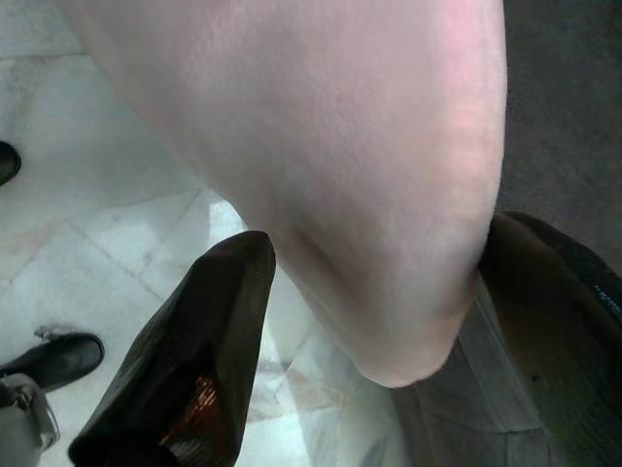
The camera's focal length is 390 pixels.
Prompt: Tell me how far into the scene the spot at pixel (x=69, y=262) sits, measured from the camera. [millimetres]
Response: Estimated at 593 millimetres.

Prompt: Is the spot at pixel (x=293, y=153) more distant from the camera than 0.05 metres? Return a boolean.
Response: True

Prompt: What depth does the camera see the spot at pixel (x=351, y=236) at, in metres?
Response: Looks like 0.084 metres.

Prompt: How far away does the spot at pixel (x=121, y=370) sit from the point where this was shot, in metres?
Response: I'd estimate 0.061 metres.

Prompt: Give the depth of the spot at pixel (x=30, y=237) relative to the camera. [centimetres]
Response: About 57.9 centimetres.

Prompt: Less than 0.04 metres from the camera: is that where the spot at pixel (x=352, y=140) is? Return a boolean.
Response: False

